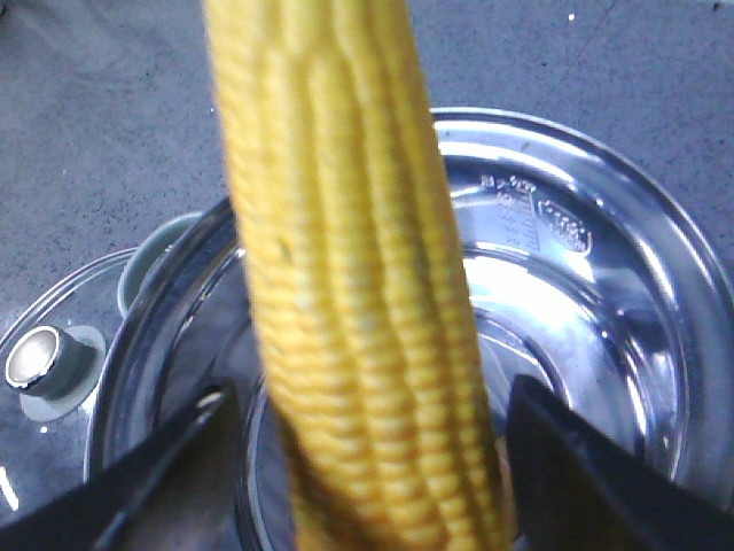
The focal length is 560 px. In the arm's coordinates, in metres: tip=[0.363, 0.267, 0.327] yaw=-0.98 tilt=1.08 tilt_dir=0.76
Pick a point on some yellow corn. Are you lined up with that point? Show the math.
Yellow corn: at (340, 189)
Spot straight below the gripper: (374, 416)
Offset right in the image ≈ 0.009 m (measured in the arm's xy plane; from this camera angle, the point appears left of the landing spot)
Offset up in the image ≈ 0.019 m
Image right, in the arm's axes = (cos(yaw), sin(yaw)) = (cos(-0.98), sin(-0.98)) = (0.557, -0.830)
Image up, in the arm's axes = (-sin(yaw), cos(yaw)) = (0.830, 0.557)
Move = offset right × image right + offset up × image up = 0.009 × (0.557, -0.830) + 0.019 × (0.830, 0.557) = (0.021, 0.003) m
Target = tip + move = (0.363, 0.267) + (0.021, 0.003) = (0.384, 0.270) m
Distance to move = √(0.021² + 0.003²) = 0.021 m
Lined up (within 0.02 m)? 0.021 ≥ 0.02, so no
